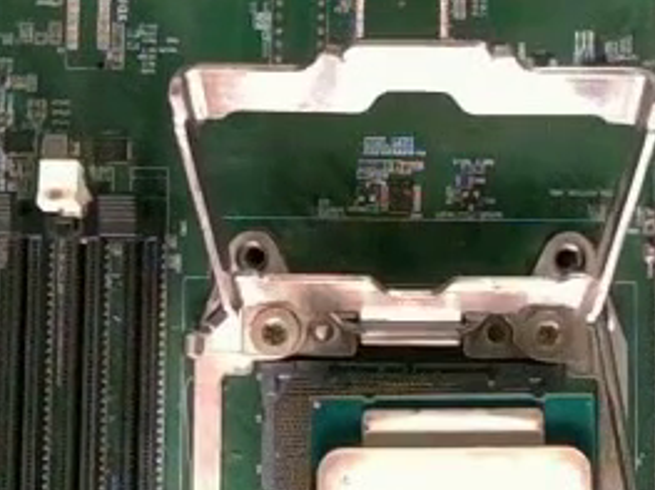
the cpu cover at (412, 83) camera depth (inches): 7
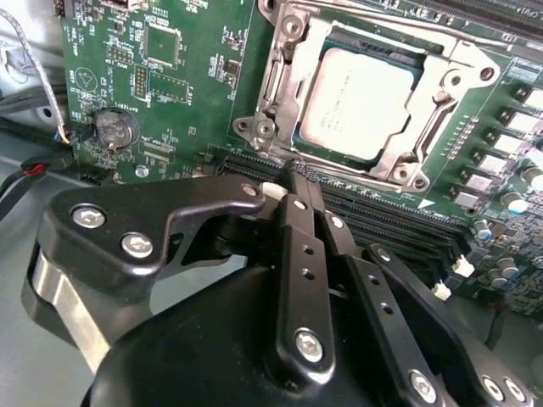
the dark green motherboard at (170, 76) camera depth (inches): 6
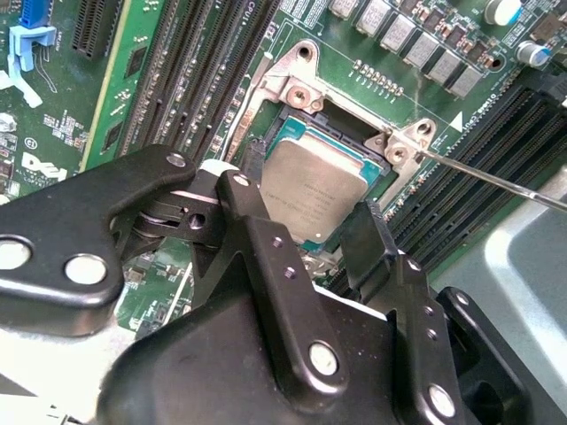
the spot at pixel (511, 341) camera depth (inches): 5
